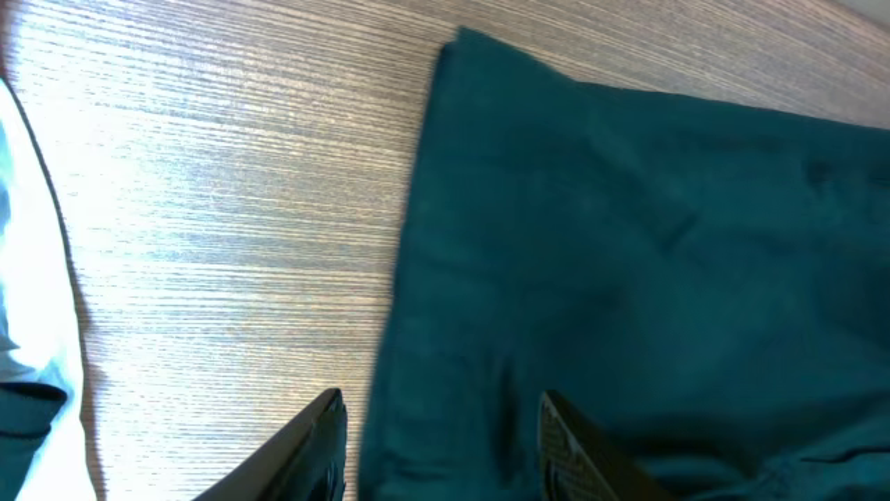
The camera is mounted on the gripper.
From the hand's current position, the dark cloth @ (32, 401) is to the left.
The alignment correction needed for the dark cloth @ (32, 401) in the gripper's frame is 6.5 in left and 2.4 in down.
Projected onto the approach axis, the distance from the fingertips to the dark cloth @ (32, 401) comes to 2.5 in.
